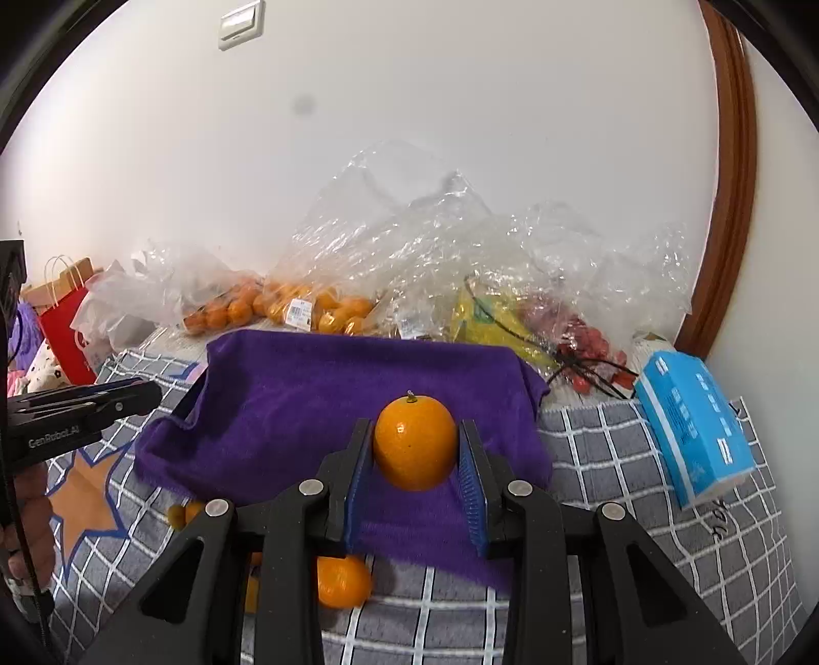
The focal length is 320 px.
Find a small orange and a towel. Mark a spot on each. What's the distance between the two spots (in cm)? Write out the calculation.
Small orange: at (416, 433), depth ~ 10.4 cm
Towel: at (280, 400), depth ~ 30.3 cm
Difference across the image ~ 14.3 cm
Depth difference = 30.3 - 10.4 = 19.9 cm
Total distance = sqrt(difference across the image**2 + depth difference**2) = sqrt(14.3**2 + 19.9**2) = 24.5 cm
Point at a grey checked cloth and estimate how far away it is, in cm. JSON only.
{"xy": [422, 615], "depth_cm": 14.6}
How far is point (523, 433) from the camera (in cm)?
23.5
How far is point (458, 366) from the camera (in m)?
0.327
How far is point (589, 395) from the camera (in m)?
0.306
